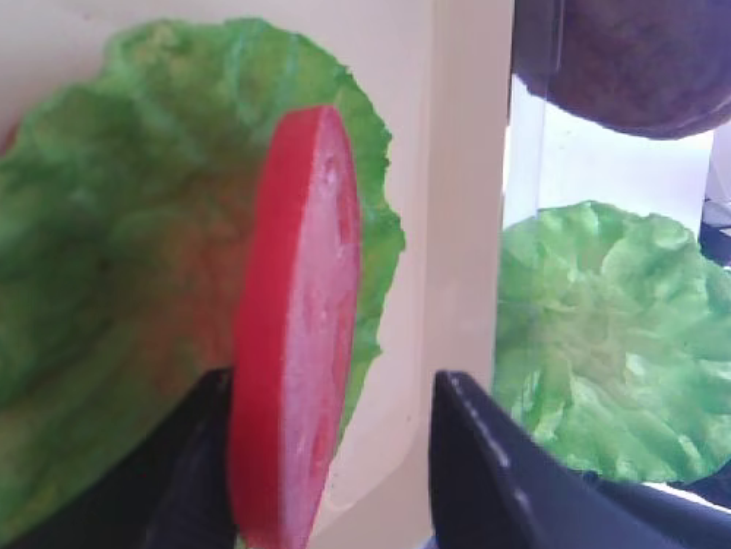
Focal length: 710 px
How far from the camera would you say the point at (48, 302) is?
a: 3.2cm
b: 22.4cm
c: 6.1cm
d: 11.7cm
d: 11.7cm
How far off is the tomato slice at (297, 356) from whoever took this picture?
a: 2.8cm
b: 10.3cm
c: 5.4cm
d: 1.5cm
b: 10.3cm
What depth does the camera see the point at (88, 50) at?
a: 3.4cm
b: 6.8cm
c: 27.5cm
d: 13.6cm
d: 13.6cm
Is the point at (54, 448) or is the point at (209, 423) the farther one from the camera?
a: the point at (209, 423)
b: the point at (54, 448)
b: the point at (54, 448)
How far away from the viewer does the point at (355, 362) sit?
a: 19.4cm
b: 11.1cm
a: 19.4cm
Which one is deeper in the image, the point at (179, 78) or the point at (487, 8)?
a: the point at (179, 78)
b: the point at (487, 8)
b: the point at (487, 8)
